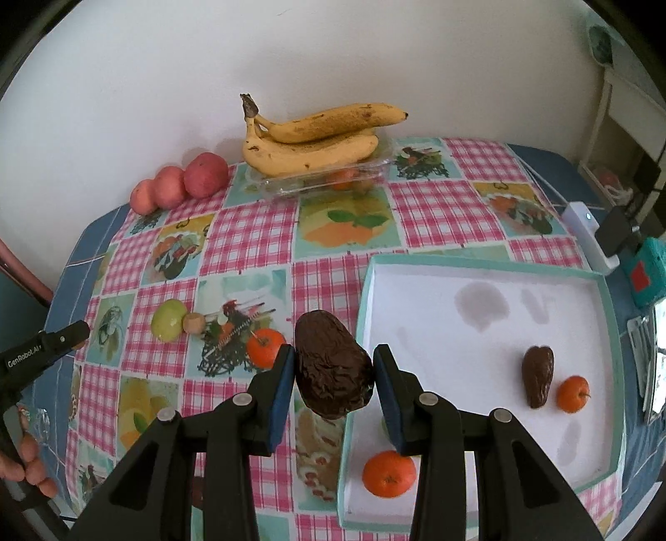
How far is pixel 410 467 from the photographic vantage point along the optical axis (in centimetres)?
14.3

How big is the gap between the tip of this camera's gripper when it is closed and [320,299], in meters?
0.128

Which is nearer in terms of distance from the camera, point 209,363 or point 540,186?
point 209,363

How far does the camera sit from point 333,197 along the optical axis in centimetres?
32.5

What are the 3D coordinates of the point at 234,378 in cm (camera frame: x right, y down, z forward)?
(-9.6, 9.1, 22.6)

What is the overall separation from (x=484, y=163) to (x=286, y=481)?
1.630 ft

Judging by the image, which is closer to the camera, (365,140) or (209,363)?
(209,363)

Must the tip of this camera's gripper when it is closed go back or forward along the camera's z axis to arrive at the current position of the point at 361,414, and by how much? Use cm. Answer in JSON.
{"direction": "forward", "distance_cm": 6.3}

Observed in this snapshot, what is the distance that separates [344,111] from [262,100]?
0.171 metres

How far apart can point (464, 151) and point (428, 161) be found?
0.270 feet

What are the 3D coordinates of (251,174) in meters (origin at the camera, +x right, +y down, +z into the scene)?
(-0.102, -0.142, 0.292)

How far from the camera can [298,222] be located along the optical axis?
306mm

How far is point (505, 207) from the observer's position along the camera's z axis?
273mm

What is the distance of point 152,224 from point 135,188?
0.317 ft

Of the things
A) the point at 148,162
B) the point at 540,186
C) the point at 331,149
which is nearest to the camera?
the point at 331,149

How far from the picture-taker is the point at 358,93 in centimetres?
32.5

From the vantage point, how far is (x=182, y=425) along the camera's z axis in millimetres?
62

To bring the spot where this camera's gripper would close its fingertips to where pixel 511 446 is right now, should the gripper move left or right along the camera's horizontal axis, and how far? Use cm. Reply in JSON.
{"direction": "right", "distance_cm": 4.9}

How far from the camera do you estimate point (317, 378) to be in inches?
3.99

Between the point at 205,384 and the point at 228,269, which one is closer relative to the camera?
the point at 205,384

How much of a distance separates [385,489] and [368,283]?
175mm

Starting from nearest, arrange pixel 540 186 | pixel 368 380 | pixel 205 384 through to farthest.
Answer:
pixel 368 380, pixel 205 384, pixel 540 186

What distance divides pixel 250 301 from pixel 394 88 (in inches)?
15.28

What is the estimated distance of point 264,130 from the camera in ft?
0.961

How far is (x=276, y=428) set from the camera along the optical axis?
7.0 centimetres

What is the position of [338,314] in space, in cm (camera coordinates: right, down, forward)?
(0.6, 2.7, 24.4)

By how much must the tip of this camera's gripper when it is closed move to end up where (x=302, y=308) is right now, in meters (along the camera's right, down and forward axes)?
(-0.031, -0.015, 0.125)
